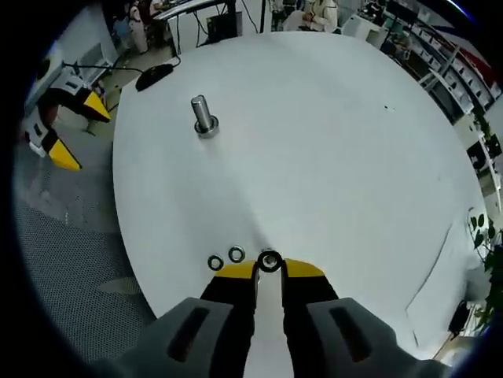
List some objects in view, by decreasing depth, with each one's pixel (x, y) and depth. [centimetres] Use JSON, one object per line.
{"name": "black computer mouse", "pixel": [152, 75], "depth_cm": 29.3}
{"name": "silver metal bolt", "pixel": [207, 124], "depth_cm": 21.6}

